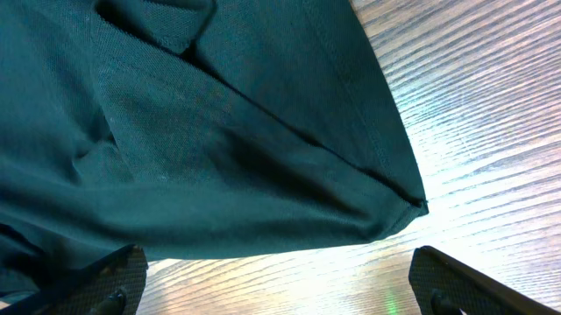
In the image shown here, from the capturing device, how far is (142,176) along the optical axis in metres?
0.195

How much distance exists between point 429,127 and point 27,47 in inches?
9.37

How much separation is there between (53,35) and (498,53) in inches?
9.26

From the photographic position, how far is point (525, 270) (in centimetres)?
20.8

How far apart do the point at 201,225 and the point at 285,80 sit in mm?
137

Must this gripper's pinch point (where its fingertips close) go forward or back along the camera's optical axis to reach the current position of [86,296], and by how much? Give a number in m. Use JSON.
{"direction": "back", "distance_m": 0.028}

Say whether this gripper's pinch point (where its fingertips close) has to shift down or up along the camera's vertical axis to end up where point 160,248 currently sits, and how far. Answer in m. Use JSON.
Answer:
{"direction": "down", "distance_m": 0.046}

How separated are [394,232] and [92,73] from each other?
0.730 ft

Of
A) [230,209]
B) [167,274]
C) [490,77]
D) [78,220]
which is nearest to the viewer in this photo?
[490,77]

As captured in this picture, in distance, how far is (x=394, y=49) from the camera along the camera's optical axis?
14.1cm

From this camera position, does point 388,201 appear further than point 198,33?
Yes

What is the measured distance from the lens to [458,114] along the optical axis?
0.153m

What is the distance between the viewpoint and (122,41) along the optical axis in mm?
152

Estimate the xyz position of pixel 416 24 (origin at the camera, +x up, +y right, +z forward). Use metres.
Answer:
(0.062, 0.066, 0.133)

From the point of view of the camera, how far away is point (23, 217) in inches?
10.09

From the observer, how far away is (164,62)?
0.506 ft

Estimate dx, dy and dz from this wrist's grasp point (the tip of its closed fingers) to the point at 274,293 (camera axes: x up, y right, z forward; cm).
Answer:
(-10.2, -0.3, 18.8)

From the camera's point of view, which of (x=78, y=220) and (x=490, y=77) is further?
(x=78, y=220)

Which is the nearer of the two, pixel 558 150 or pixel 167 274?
pixel 558 150

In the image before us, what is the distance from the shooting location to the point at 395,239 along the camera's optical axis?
21.3cm

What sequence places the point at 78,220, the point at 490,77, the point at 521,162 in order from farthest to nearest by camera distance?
the point at 78,220 → the point at 521,162 → the point at 490,77

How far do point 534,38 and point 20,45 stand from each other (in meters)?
0.271

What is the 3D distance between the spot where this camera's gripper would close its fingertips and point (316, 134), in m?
0.090

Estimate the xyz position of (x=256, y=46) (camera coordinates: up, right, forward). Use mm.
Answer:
(55, -11, 143)

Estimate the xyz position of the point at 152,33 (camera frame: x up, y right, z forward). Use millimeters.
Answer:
(65, -66, 149)

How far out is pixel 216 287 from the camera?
0.295m

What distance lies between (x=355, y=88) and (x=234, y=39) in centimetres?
6.8
